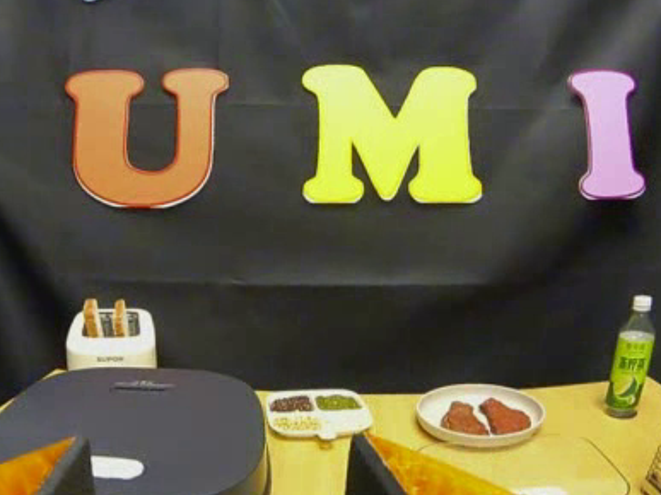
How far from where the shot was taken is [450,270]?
1.072 m

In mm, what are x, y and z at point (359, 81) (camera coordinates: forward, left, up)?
(1067, -67, 382)

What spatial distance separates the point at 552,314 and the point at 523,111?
1.594 ft

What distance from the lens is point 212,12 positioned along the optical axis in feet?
3.381

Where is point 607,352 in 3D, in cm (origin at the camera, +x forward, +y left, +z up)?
(110.9, -63.4, -27.5)

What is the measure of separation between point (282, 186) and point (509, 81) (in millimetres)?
554

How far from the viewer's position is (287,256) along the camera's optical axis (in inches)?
41.34

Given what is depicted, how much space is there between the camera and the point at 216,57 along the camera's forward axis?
1.036m

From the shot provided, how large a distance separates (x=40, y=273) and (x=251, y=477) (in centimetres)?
85.0

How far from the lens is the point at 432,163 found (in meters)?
1.074

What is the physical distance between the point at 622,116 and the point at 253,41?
0.838 metres

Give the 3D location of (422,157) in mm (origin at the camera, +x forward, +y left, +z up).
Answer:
(1073, -189, 200)

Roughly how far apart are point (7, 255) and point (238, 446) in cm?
87.3

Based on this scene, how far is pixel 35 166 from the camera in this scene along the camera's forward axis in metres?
0.991

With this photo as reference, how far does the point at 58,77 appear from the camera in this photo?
3.303 feet

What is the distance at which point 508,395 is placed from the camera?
0.871 meters

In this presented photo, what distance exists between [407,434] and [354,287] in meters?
0.367

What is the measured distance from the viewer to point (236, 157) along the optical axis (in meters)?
1.043
